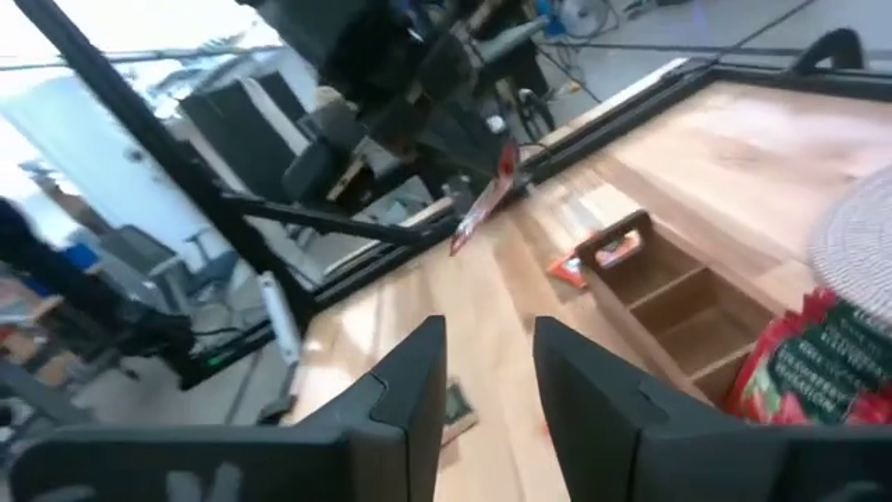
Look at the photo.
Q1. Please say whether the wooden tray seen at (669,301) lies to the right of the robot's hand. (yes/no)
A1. yes

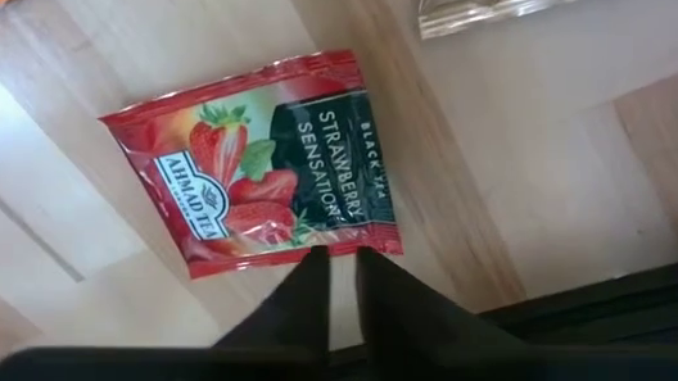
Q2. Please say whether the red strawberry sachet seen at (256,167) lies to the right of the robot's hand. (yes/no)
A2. no

